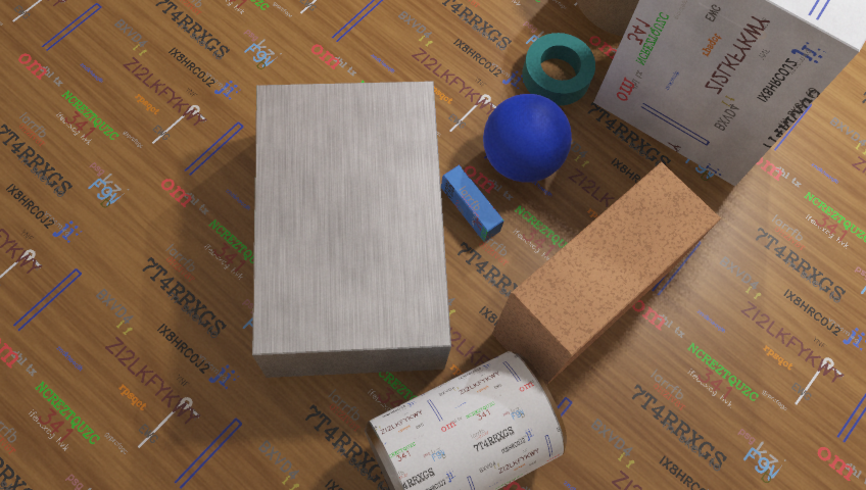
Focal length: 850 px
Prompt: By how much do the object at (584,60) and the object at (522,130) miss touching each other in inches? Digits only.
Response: 0.9

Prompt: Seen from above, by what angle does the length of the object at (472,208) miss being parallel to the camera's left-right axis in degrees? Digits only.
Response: 54

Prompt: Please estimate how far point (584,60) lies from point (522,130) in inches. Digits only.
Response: 4.5

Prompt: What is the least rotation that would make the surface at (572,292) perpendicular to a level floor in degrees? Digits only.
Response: 90

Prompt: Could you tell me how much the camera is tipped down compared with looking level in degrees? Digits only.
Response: 69

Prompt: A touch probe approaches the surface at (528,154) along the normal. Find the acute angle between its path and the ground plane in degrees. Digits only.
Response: 40

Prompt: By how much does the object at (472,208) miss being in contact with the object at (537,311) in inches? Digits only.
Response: 2.1

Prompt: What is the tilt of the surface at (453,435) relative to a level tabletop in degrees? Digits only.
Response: 2

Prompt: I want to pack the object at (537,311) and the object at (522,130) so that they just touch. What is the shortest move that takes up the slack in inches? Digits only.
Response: 2.2

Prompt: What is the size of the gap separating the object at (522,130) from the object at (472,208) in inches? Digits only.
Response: 0.8

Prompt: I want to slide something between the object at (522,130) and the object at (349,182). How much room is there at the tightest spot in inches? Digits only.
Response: 1.5

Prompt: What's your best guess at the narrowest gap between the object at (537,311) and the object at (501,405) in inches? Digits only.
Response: 0.3

